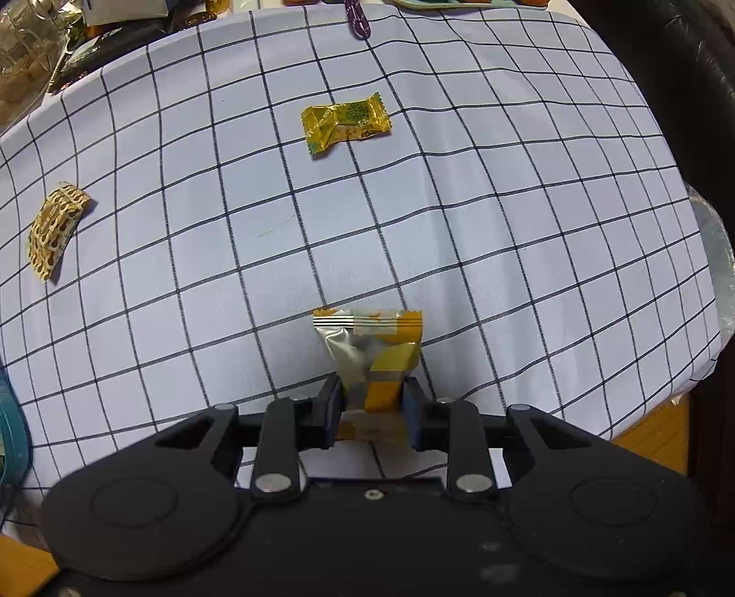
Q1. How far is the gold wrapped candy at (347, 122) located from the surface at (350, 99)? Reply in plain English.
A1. Close to 3.7 cm.

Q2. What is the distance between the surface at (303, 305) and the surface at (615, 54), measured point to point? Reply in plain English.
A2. About 42.3 cm apart.

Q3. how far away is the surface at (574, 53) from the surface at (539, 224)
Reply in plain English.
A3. About 22.0 cm, straight-line.

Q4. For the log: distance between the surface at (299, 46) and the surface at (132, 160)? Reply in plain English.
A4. They're about 14.8 cm apart.

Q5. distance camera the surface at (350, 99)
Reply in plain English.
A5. The camera is 20.1 cm from the surface at (350, 99).

